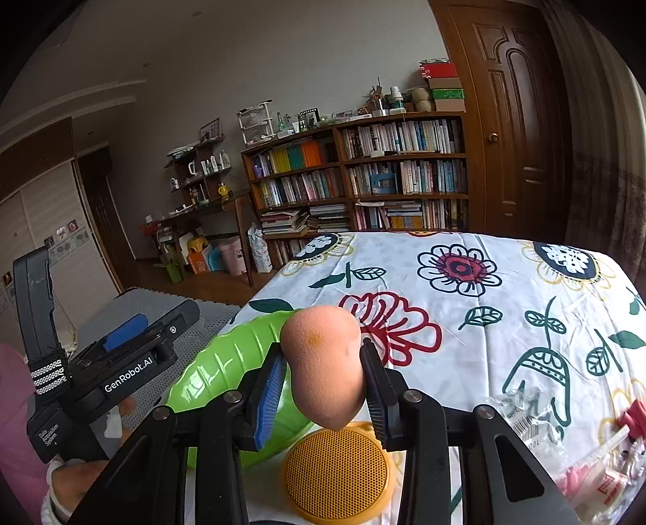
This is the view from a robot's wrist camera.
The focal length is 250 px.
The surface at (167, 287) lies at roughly 2.4 m from the camera.
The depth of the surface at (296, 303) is 0.4 m.
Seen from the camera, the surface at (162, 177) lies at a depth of 2.4 m.
